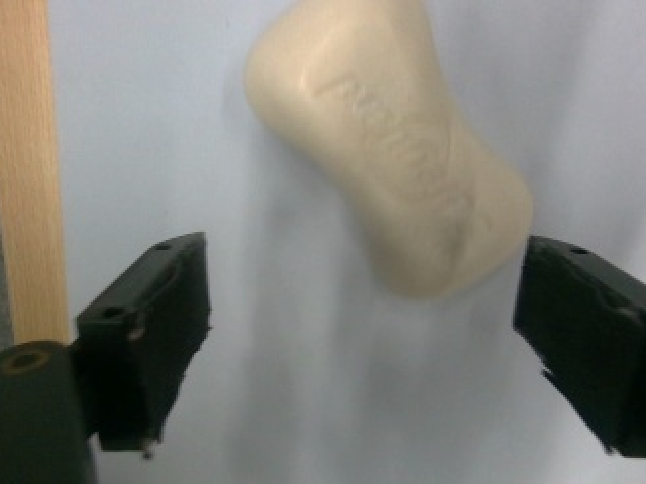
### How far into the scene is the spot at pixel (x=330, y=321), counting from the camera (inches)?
roughly 6.4 inches

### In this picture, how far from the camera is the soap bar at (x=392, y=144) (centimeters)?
roughly 10.9 centimeters

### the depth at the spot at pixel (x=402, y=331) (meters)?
roughly 0.166 meters

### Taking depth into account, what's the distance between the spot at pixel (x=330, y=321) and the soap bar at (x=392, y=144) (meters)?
roughly 0.078 meters

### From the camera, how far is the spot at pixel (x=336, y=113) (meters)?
roughly 0.108 meters

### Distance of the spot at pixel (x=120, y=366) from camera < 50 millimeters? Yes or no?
no

